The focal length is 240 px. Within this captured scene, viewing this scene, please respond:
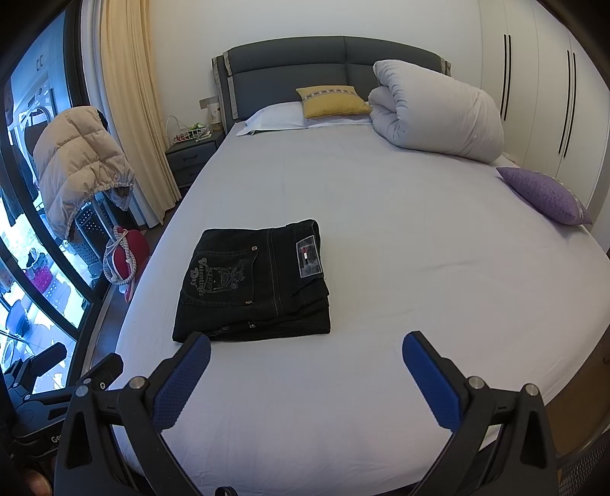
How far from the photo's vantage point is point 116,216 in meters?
1.114

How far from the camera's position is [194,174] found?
1.554 meters

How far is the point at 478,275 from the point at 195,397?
515mm

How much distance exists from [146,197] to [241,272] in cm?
142.0

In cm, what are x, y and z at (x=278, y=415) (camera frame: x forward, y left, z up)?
(24.1, 3.4, -18.1)

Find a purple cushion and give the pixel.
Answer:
(545, 194)

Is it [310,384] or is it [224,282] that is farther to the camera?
[224,282]

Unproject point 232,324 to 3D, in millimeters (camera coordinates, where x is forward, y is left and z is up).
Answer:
(311, 103, -83)

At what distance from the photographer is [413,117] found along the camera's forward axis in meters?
0.696

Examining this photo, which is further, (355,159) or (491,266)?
(355,159)

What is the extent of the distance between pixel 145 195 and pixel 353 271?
1546mm

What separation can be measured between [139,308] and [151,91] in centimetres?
178.7

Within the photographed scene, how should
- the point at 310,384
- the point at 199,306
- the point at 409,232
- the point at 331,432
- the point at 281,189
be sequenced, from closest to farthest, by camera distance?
1. the point at 331,432
2. the point at 310,384
3. the point at 199,306
4. the point at 409,232
5. the point at 281,189

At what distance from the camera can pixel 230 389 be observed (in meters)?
0.265

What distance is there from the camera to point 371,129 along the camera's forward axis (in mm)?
1081

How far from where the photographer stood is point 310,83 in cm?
133.0

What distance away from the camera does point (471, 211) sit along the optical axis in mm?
511

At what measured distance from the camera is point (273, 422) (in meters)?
0.234

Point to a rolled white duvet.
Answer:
(434, 114)
